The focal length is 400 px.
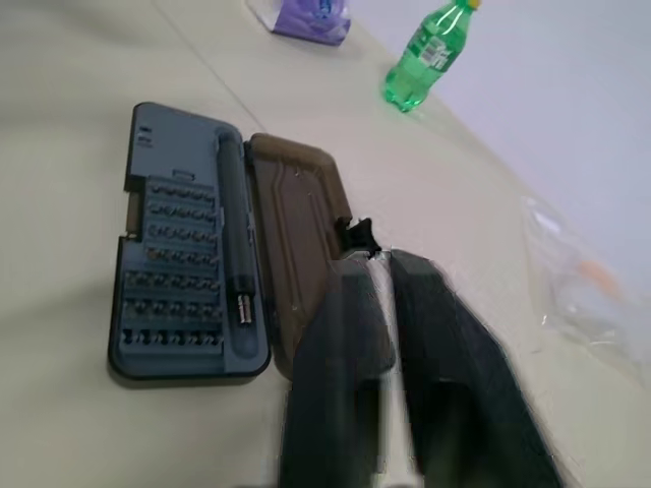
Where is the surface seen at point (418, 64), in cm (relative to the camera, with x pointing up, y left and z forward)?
(22.5, -12.3, 50.7)

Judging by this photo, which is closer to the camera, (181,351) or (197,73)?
(181,351)

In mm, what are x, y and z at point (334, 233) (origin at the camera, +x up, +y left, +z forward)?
(7, -10, 326)

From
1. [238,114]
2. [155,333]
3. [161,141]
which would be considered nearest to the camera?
[155,333]

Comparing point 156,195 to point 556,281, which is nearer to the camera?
point 156,195

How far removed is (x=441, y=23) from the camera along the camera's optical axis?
48.6 cm

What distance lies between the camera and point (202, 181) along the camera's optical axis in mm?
277

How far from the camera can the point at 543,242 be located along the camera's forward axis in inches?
20.05

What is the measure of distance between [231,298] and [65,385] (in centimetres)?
8.7

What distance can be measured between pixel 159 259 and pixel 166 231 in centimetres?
2.1

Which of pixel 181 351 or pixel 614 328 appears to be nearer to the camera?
pixel 181 351

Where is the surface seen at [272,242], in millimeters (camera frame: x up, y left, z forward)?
(0, 35, 286)

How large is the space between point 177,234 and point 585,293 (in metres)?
0.436

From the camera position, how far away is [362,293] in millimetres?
76

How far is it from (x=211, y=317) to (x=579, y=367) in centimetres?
36.6

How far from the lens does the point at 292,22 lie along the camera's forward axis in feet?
1.732

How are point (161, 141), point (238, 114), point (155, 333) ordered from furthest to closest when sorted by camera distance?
point (238, 114)
point (161, 141)
point (155, 333)

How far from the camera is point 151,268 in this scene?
0.218 meters

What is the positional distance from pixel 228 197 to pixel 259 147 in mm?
83

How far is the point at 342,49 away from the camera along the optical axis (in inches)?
24.51

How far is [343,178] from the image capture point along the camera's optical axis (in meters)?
0.403

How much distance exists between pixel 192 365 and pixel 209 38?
15.51 inches

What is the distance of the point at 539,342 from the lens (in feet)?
1.268
